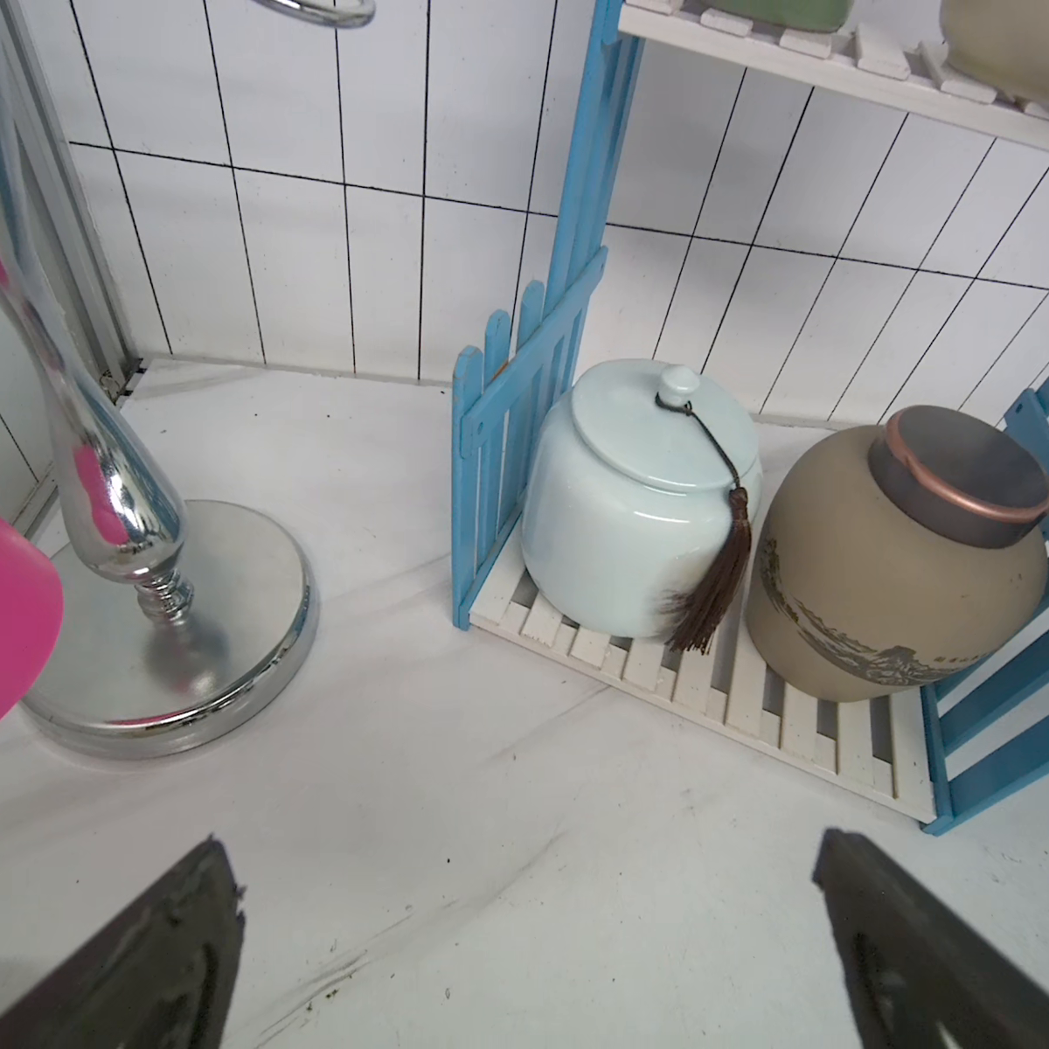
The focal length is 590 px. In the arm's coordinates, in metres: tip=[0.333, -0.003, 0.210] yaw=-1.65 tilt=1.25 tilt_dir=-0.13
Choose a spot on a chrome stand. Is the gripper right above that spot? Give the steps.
Chrome stand: pixel (164, 671)
Going straight down, the gripper lands at: (431, 1030)
Error right in the picture ≈ -0.145 m
Error up in the picture ≈ 0.125 m
Picture right, in the arm's axes = (cos(yaw), sin(yaw)) = (cos(-1.65), sin(-1.65)) = (-0.079, -0.997)
Picture up, in the arm's axes = (-sin(yaw), cos(yaw)) = (0.997, -0.079)
Move = error right × picture right + error up × picture up = -0.145 × (-0.079, -0.997) + 0.125 × (0.997, -0.079) = (0.136, 0.135) m
Target = tip + move = (0.333, -0.003) + (0.136, 0.135) = (0.469, 0.132) m
Length of the move = √(0.136² + 0.135²) = 0.192 m
Lined up (within 0.02 m)? 0.192 ≥ 0.02, so no
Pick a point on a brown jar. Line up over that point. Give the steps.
Brown jar: pixel (899, 577)
Going straight down, the gripper lands at: (431, 1030)
Error right in the picture ≈ 0.182 m
Error up in the picture ≈ 0.137 m
Picture right, in the arm's axes = (cos(yaw), sin(yaw)) = (cos(-1.65), sin(-1.65)) = (-0.079, -0.997)
Picture up, in the arm's axes = (-sin(yaw), cos(yaw)) = (0.997, -0.079)
Move = error right × picture right + error up × picture up = 0.182 × (-0.079, -0.997) + 0.137 × (0.997, -0.079) = (0.122, -0.192) m
Target = tip + move = (0.333, -0.003) + (0.122, -0.192) = (0.455, -0.195) m
Length of the move = √(0.122² + (-0.192)²) = 0.227 m
Lined up before the move (within 0.02 m)? 0.227 ≥ 0.02, so no
